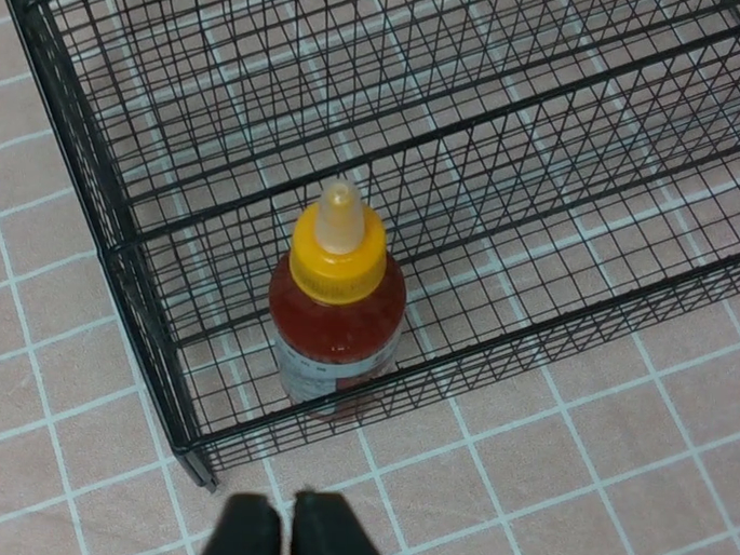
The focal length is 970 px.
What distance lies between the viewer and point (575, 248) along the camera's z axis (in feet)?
1.680

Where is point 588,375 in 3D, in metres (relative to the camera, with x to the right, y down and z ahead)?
(0.105, 0.048, 0.487)

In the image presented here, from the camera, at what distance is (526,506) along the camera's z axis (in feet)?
1.513

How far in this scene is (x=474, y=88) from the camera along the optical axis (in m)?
0.546

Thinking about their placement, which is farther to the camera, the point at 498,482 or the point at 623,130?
the point at 623,130

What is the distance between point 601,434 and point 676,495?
0.042 m

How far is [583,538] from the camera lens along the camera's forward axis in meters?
0.457

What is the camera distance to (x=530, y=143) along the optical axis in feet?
1.743

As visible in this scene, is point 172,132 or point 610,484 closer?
point 610,484

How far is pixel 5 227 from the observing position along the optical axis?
50.7 centimetres

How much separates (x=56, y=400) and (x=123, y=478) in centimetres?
5.4

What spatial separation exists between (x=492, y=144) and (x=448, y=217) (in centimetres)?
5.0

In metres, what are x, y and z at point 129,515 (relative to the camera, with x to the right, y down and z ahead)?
(-0.115, 0.114, 0.455)

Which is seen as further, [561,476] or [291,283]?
[561,476]

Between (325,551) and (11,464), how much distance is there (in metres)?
0.408

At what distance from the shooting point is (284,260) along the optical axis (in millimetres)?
344

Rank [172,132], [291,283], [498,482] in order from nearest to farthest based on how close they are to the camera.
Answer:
[291,283] < [498,482] < [172,132]

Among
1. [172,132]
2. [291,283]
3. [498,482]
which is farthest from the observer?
[172,132]

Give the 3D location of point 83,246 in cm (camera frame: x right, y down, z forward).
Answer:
(-15.1, -1.7, 50.4)

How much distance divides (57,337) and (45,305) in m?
0.019

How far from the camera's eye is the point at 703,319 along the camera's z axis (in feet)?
1.643

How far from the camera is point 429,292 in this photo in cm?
50.1

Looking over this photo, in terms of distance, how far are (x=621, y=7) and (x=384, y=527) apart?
0.318 meters
